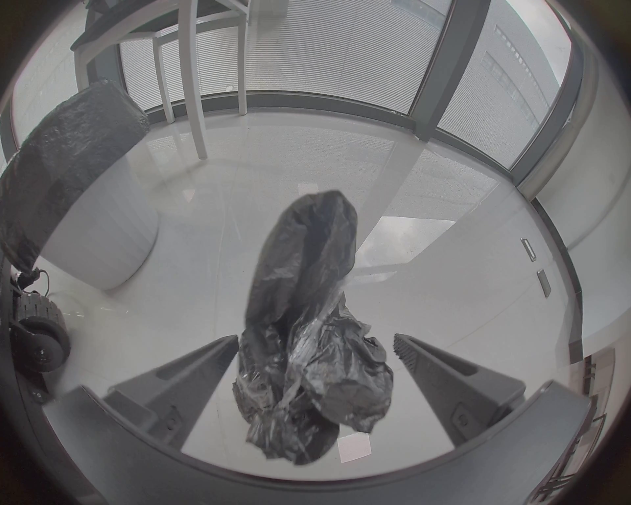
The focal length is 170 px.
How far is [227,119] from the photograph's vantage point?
518 millimetres

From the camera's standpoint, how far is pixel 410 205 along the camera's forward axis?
0.351 metres

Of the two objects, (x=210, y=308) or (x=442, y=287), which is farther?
(x=442, y=287)

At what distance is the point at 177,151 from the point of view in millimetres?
372

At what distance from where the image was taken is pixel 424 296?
0.231 m

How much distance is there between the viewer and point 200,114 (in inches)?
9.80

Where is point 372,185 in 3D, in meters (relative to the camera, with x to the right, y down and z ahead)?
(0.134, -0.160, 0.369)

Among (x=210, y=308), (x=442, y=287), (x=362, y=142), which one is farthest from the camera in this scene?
(x=362, y=142)

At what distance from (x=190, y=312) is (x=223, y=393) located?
0.344 ft

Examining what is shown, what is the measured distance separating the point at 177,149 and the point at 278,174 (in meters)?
0.382

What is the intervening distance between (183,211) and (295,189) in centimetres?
21.7

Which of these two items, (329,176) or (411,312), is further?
(329,176)

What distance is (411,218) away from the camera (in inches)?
12.83

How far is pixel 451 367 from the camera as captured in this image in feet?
0.159

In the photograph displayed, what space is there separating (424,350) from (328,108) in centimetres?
86.7

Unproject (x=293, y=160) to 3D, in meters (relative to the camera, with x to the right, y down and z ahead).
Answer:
(-0.054, -0.228, 0.382)

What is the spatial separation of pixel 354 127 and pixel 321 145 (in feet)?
0.923

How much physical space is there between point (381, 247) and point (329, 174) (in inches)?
8.27

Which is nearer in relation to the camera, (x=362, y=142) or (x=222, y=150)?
(x=222, y=150)

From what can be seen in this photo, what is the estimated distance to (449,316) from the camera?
0.712ft

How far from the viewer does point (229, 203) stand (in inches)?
10.95

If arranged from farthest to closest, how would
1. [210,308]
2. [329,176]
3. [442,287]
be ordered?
[329,176]
[442,287]
[210,308]

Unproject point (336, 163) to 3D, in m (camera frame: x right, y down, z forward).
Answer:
(0.054, -0.229, 0.401)
